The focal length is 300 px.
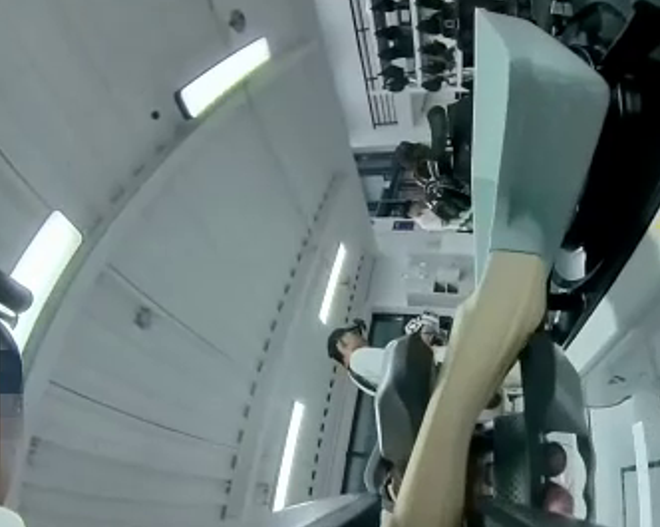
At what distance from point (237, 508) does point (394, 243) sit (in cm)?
441.2

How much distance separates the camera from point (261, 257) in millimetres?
3309

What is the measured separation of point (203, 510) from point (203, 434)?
67.3 cm

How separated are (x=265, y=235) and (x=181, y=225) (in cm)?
105.6

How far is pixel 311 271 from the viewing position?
3844mm

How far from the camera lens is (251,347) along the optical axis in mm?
3067

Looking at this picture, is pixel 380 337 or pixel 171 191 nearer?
pixel 171 191

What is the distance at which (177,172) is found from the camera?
2.38 metres

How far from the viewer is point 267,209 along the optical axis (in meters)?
3.41

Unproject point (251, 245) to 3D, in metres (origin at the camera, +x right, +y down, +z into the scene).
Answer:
(-0.776, -0.188, 3.180)

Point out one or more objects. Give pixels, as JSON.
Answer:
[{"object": "handle", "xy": [460, 386]}]

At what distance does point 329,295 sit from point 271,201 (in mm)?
1274

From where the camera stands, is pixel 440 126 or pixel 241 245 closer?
pixel 440 126

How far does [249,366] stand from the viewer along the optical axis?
2999mm

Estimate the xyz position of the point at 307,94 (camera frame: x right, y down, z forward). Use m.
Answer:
(-0.366, -2.128, 3.924)

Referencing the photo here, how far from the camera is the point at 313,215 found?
4.32 meters

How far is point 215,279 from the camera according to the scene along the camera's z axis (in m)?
2.72

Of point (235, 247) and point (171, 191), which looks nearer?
point (171, 191)
